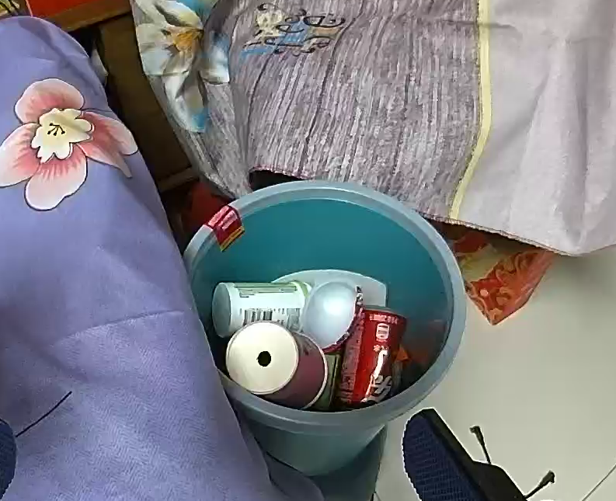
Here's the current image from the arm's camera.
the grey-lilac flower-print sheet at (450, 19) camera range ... 18.7 in
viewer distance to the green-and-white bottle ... 16.3 in
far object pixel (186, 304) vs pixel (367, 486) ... Pixel (367, 486)
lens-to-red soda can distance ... 16.0 in
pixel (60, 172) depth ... 13.6 in
